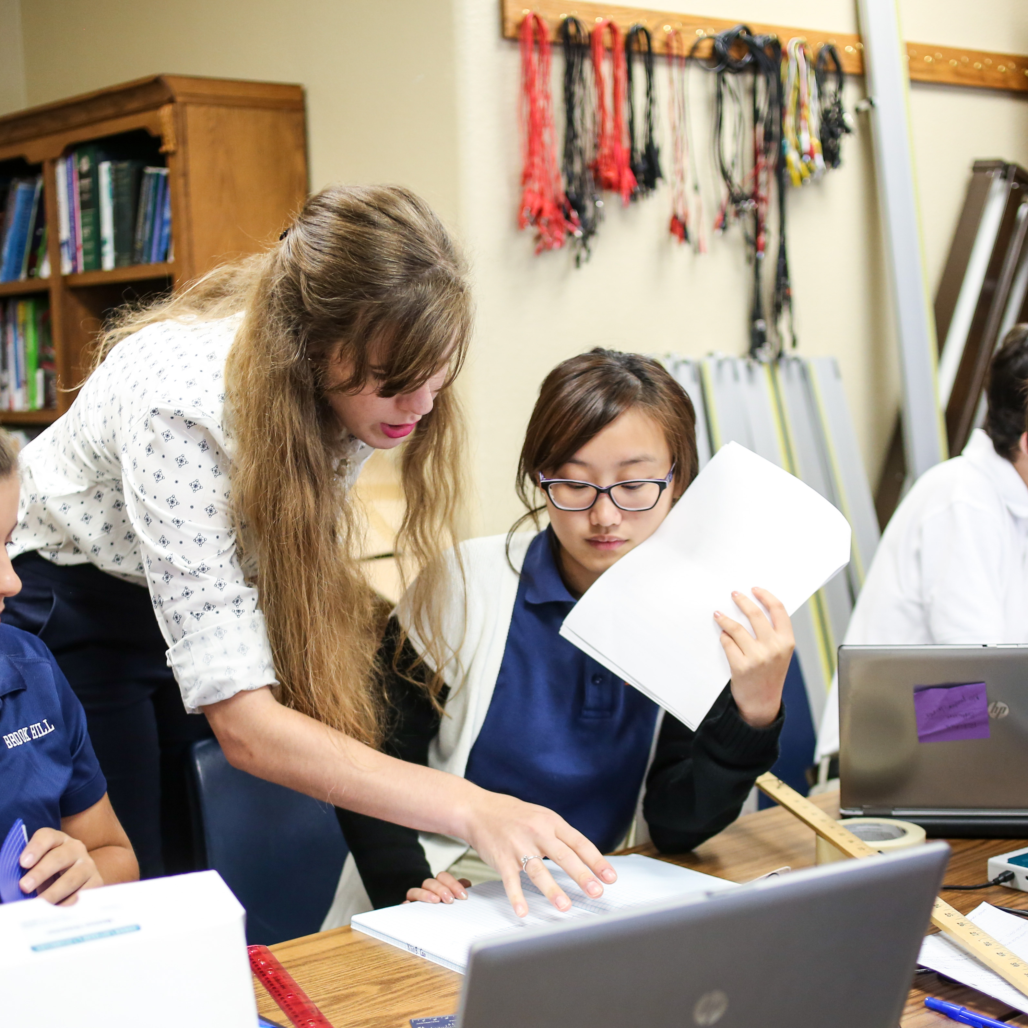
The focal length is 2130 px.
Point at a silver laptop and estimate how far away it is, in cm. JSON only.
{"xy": [988, 738], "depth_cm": 213.7}
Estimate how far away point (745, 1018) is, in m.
1.39
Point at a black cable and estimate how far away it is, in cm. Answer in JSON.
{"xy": [579, 137], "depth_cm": 338.6}
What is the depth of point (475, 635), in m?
2.25
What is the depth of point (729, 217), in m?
3.68
